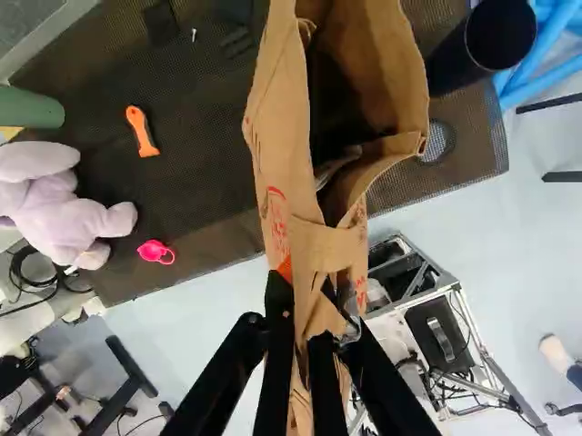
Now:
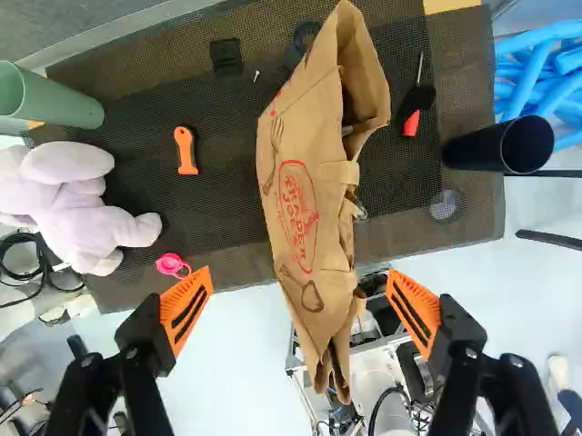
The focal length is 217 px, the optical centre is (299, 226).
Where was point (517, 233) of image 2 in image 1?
[545, 177]
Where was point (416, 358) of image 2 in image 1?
[430, 323]
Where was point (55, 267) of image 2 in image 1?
[66, 271]
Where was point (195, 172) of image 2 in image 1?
[156, 152]
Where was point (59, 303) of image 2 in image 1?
[78, 305]
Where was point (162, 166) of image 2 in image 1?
[124, 152]
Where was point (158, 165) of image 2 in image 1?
[121, 152]
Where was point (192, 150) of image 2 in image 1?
[147, 129]
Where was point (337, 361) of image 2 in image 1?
moved
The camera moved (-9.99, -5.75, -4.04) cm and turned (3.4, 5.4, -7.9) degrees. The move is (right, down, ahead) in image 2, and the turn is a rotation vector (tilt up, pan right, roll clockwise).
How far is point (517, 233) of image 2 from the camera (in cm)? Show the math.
Match in image 1: (545, 177)
Lens distortion: too large to triangulate
Depth: about 115.5 cm
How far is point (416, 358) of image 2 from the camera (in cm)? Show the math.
Match in image 1: (430, 323)
Lens distortion: small
Corrected for the turn = (430, 323) rotated by (-3.4, -5.4, 7.9) degrees = (392, 349)
Shift in x = 392 - 416 = -24 px
Pixels from centre = 392 - 299 = 93 px
Depth = (focal length * move right - pixels from centre * move ahead) / shift = (217 * (-9.99) - 93 * (-4.04)) / (-24) = (-2167.83 - (-375.72)) / (-24) = -1792.11 / (-24) = 74.7 cm
